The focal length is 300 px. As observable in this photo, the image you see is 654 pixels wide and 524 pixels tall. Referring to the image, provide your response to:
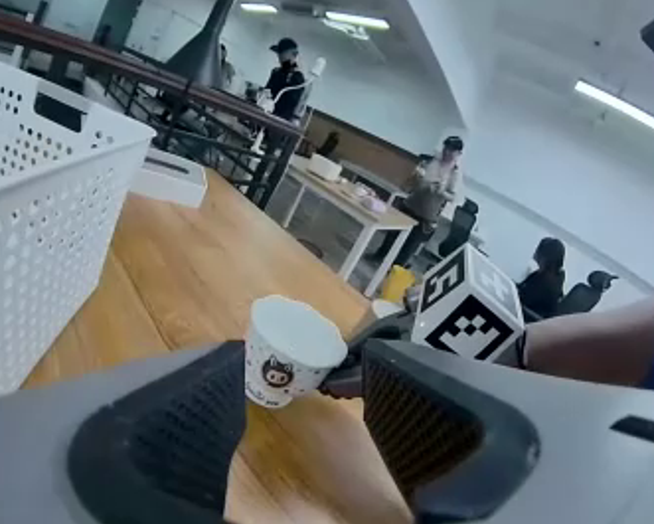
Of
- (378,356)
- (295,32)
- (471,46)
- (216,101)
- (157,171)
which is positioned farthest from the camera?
(295,32)

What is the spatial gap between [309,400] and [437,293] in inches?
8.82

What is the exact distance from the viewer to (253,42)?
5119 mm

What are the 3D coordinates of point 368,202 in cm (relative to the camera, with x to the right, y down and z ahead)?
(25.7, -35.7, 179.3)

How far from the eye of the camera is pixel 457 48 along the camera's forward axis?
7.939ft

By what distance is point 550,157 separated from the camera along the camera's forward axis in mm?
3626

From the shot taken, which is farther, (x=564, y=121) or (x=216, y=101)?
(x=564, y=121)

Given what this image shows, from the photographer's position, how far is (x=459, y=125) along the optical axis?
158.64 inches

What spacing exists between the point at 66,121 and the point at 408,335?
17.13 inches

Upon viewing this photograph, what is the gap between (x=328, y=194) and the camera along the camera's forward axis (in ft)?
6.078

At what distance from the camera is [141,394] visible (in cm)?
7.1

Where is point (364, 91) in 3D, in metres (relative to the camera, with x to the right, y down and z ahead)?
(0.700, -2.912, 4.592)

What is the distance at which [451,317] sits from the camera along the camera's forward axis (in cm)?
22.2

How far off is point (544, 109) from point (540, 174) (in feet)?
3.263

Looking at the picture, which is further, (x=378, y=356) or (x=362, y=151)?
(x=362, y=151)

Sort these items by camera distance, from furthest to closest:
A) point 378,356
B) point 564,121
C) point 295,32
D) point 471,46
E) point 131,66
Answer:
1. point 295,32
2. point 564,121
3. point 471,46
4. point 131,66
5. point 378,356

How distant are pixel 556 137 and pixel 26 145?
522.2cm

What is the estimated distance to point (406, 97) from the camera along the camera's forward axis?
4.325 metres

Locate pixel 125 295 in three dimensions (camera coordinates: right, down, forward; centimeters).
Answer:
(-25.8, 5.3, 34.3)

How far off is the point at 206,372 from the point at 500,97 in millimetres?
5192

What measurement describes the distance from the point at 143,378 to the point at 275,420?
28.5 cm

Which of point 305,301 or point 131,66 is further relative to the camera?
point 131,66

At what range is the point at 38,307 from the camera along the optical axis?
6.91 inches
